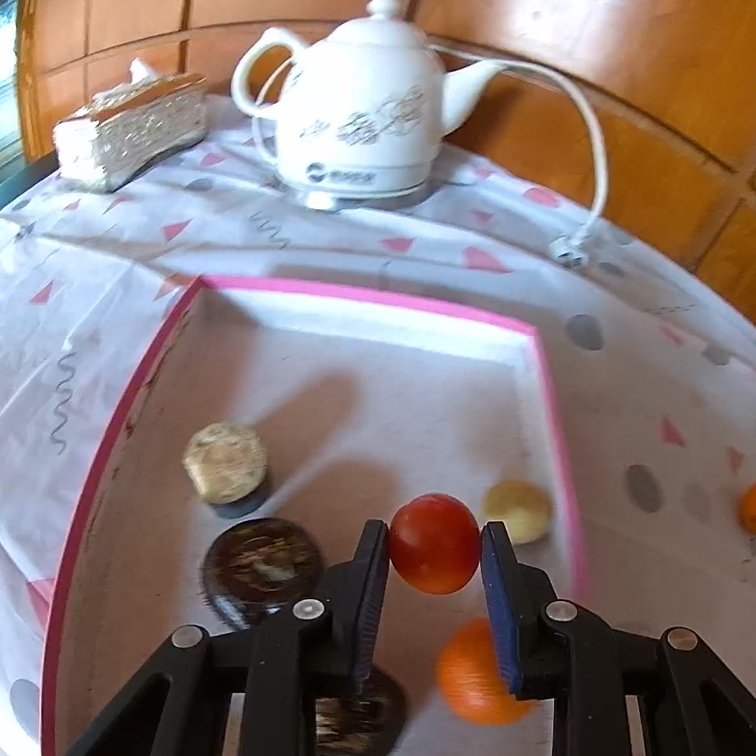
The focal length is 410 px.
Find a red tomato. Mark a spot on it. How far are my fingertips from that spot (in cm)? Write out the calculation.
Where the fingertips would meet: at (432, 531), depth ≈ 13.1 cm
Red tomato: at (435, 536), depth ≈ 11.0 cm
Ahead = object depth - fingertip depth = 11.0 - 13.1 = -2.1 cm
Right of the fingertips ≈ 0.1 cm
Down from the fingertips ≈ -0.4 cm
Distance = √(ahead² + right² + down²) = √((-2.1)² + 0.1² + (-0.4)²) = 2.1 cm
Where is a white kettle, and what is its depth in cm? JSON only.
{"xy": [369, 101], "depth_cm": 22.1}
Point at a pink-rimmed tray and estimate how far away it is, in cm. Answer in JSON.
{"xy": [379, 399], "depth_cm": 19.1}
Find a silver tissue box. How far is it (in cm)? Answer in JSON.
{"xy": [159, 131], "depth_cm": 27.5}
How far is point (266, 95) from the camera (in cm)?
31.5
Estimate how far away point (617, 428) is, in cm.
22.4
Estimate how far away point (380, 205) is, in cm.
29.8
